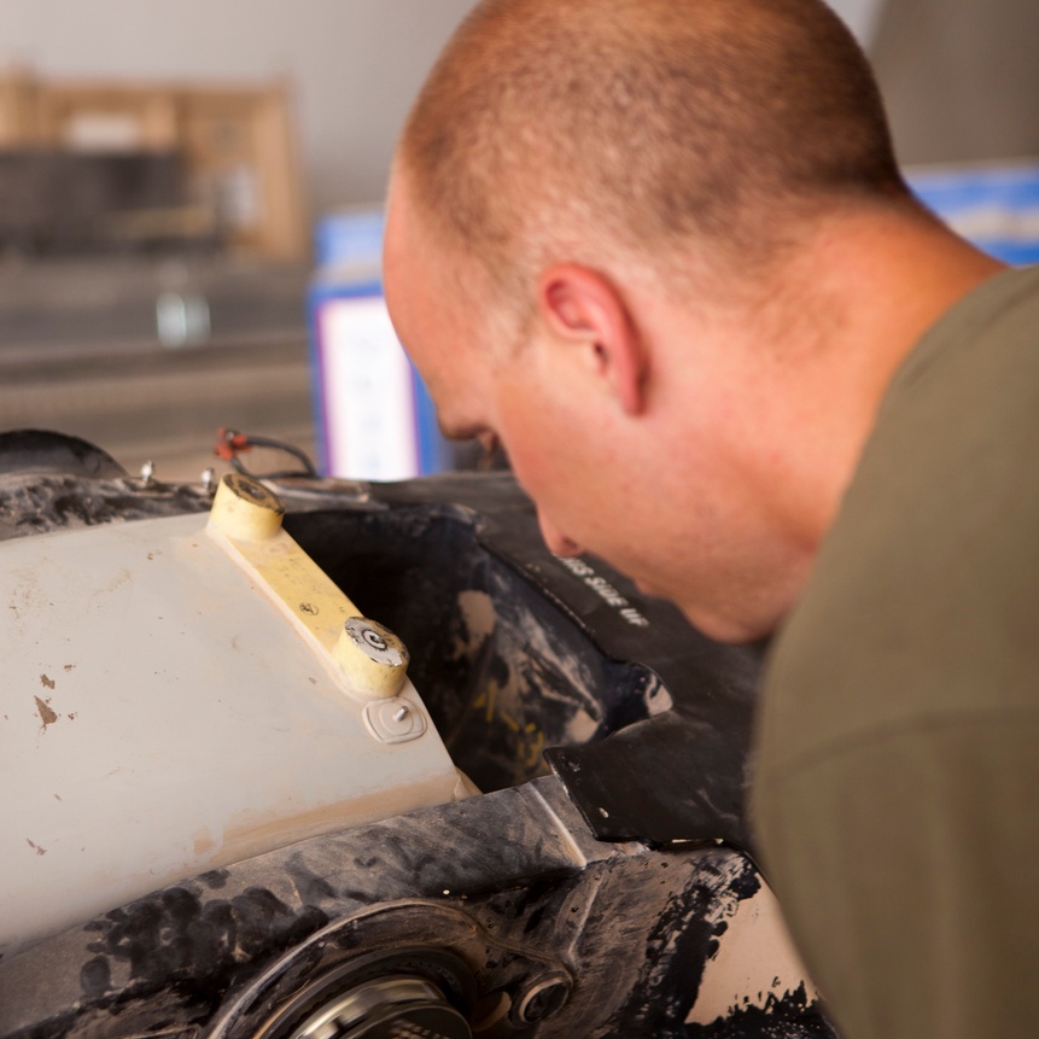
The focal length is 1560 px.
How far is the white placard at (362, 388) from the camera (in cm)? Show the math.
Edges: (363, 296), (373, 479)
True size ~ 36.0 cm
Size in the image = sqrt((373 - 363)**2 + (479 - 296)**2) = 183 px
Depth = focal length * true size / size in the image = 1560 * 36.0 / 183 = 306.9 cm
